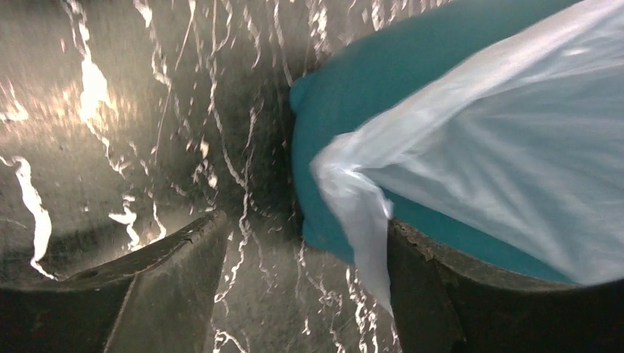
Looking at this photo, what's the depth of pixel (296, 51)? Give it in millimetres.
262 mm.
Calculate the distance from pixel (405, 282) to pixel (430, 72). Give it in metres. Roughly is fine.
0.10 m.
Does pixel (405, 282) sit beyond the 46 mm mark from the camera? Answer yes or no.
Yes.
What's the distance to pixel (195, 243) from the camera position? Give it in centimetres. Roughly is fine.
11 cm.
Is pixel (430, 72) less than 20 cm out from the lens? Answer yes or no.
Yes.
